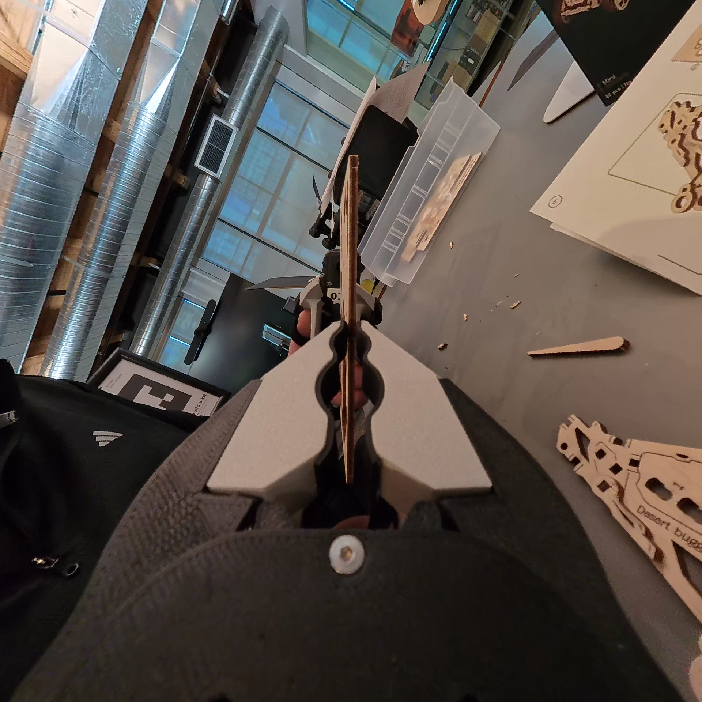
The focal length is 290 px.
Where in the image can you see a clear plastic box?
(429,190)

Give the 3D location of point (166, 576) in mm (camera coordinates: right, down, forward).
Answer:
(-29, 36, 47)

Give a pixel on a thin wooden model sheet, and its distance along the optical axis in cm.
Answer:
[349, 235], 13.6 cm

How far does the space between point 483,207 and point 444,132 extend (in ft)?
0.530

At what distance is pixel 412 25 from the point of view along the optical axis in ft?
13.096

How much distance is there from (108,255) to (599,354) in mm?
3854

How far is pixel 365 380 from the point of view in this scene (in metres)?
0.107

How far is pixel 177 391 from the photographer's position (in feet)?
2.643

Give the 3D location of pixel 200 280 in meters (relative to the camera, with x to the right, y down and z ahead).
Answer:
(-2.442, -1.146, 4.769)

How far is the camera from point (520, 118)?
0.392 m

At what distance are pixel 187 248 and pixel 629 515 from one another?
16.540 feet

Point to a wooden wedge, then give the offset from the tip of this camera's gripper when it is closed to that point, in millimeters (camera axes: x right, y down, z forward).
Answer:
(581, 347), offset (120, 13, 1)

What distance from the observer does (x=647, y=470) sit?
0.107 meters

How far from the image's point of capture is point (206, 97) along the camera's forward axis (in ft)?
12.131

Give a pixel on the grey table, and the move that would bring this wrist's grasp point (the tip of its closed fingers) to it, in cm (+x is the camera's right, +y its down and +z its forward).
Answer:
(513, 380), offset (10.6, 3.4, 4.1)

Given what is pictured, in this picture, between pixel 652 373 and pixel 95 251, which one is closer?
pixel 652 373

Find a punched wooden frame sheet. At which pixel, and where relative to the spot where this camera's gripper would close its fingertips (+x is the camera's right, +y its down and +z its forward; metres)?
[645,490], offset (0.105, 0.064, -0.048)

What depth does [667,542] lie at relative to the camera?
0.094 meters

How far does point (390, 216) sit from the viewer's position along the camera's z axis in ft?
1.564

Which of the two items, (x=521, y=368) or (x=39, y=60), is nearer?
(x=521, y=368)

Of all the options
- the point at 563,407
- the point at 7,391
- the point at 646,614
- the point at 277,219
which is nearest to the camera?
the point at 646,614

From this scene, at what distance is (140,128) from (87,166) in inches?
25.44
